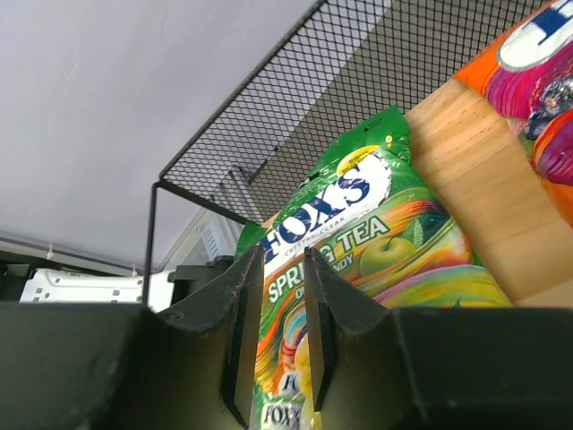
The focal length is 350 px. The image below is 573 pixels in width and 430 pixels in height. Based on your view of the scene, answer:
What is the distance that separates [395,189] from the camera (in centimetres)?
15.9

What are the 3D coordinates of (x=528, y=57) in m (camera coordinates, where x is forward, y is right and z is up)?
(0.128, 0.089, 0.058)

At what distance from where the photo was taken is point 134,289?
358 mm

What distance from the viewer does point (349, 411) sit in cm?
5.9

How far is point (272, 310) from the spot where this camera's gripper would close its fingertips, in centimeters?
4.0

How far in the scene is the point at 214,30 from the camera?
0.482 m

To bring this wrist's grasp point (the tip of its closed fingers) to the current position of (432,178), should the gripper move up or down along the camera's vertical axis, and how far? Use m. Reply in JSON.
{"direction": "up", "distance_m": 0.036}

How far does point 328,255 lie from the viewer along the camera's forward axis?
0.164 m

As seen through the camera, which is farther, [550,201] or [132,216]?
[132,216]

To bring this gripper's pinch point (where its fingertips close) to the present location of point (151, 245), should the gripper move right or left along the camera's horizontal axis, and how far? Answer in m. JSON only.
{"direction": "left", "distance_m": 0.071}

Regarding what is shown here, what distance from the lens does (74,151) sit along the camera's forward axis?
529mm

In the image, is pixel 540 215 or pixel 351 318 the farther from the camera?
pixel 540 215

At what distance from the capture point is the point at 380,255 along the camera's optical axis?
14.5 centimetres

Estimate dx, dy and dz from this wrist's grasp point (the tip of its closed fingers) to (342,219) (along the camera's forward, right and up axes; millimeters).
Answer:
(20, 29, 16)

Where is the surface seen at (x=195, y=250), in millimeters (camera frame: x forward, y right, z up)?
(647, -170, -66)

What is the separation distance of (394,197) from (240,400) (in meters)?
0.107

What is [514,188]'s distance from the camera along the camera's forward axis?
0.144m

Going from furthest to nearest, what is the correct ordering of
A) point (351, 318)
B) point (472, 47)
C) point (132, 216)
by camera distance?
point (132, 216) > point (472, 47) > point (351, 318)

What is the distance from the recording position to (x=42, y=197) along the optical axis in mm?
561

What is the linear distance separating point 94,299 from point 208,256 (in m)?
0.255

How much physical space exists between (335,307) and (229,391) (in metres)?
0.029

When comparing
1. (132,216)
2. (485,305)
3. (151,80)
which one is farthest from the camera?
(132,216)

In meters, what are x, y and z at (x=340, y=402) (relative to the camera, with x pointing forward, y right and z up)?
(0.064, 0.010, -0.034)

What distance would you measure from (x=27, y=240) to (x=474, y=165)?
2.284 feet

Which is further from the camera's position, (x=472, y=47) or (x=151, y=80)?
(x=151, y=80)

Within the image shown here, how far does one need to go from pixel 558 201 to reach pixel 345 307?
0.088 meters

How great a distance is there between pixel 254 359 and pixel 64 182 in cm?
56.7
